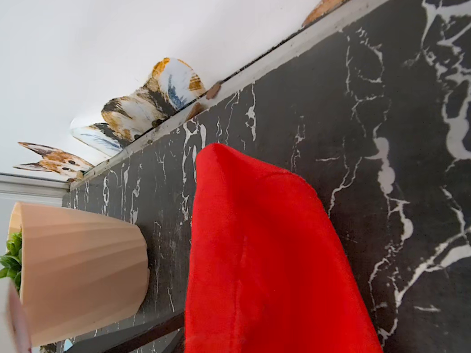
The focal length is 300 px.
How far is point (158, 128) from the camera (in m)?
0.386
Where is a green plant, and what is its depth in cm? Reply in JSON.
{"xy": [10, 261], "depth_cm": 28.8}
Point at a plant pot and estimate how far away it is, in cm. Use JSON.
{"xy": [85, 273], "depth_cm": 28.3}
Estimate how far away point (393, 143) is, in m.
0.157
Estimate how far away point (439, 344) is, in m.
0.136
